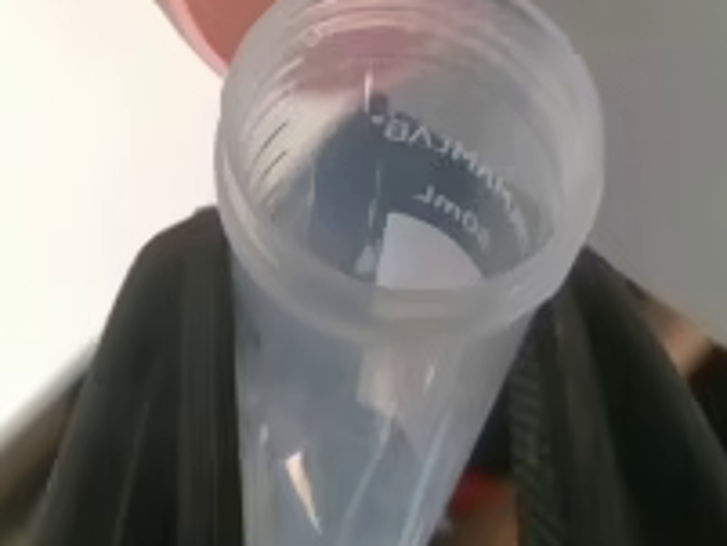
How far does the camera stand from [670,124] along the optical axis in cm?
60.6

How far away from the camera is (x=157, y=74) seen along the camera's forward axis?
0.35 meters

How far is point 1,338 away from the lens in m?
0.37

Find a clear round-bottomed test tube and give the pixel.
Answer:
(406,103)

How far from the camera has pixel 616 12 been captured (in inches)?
22.16

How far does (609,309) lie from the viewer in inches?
4.38

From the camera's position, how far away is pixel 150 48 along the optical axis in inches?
13.59

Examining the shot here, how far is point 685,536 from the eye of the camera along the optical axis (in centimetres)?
8.8
